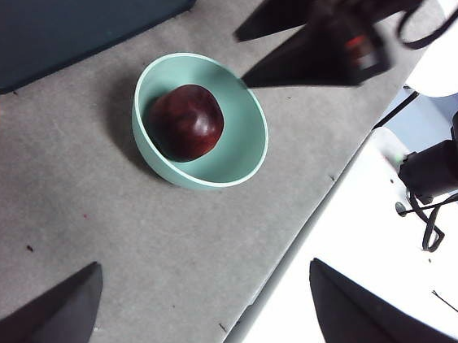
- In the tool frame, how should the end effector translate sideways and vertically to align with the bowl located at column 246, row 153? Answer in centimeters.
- Right 3 cm, down 2 cm.
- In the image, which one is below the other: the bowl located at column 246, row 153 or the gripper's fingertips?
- The gripper's fingertips.
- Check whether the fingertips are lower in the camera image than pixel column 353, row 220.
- Yes.
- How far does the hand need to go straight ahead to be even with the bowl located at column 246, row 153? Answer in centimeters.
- 22 cm.
